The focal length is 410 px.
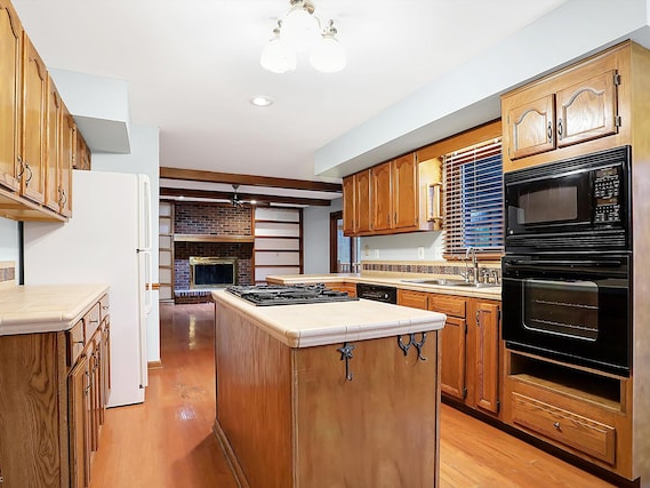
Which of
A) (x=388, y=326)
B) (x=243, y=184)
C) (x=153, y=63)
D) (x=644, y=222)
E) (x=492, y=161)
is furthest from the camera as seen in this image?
(x=243, y=184)

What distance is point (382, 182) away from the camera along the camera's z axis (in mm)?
4205

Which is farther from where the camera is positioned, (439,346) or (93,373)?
(93,373)

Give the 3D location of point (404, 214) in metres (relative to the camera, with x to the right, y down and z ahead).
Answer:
(0.75, -0.28, 3.84)

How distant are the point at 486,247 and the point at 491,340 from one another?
38.6 inches

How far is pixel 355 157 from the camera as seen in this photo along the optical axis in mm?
4050

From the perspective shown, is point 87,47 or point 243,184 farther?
point 243,184

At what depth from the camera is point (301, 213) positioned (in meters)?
10.3

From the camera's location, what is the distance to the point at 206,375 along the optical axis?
3.71 metres

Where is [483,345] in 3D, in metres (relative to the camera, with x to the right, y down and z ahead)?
(1.00, 0.64, 2.57)

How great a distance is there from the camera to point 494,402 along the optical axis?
2495 mm

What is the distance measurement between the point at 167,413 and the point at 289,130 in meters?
2.75

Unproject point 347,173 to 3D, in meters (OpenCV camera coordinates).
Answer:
(0.27, -0.83, 4.79)

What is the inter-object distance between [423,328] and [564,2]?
5.83 feet

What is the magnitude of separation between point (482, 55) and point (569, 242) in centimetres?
126

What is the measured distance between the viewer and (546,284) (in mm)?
2172

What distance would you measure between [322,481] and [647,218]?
6.00 feet

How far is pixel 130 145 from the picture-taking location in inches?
146

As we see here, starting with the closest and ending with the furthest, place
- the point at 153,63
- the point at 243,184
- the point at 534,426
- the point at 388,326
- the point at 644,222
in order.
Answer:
1. the point at 388,326
2. the point at 644,222
3. the point at 534,426
4. the point at 153,63
5. the point at 243,184

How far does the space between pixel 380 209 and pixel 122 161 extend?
2.50 meters

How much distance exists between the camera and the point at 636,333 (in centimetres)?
182

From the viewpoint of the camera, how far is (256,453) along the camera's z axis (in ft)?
5.46

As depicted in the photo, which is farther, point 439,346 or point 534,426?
point 534,426
